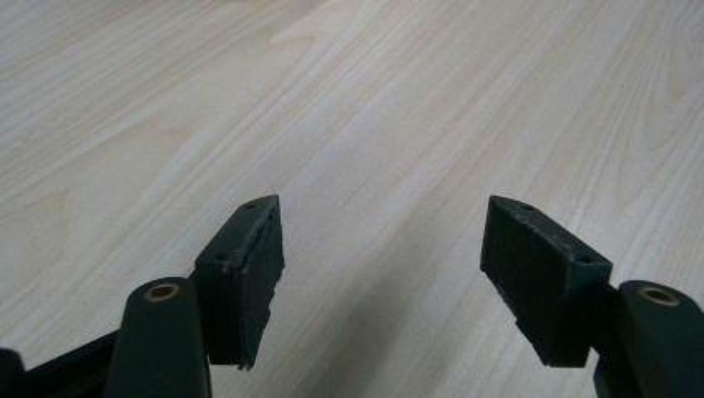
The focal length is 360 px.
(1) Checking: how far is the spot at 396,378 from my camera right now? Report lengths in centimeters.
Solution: Approximately 12.5 cm.
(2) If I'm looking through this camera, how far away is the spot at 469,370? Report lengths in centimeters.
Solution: Approximately 12.8 cm.
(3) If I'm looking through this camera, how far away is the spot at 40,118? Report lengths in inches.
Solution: Approximately 6.2 in.
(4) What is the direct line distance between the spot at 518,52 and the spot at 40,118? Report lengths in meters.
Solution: Approximately 0.234 m.
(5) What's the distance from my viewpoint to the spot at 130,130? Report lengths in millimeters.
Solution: Approximately 158 mm.
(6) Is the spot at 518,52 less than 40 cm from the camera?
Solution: Yes.
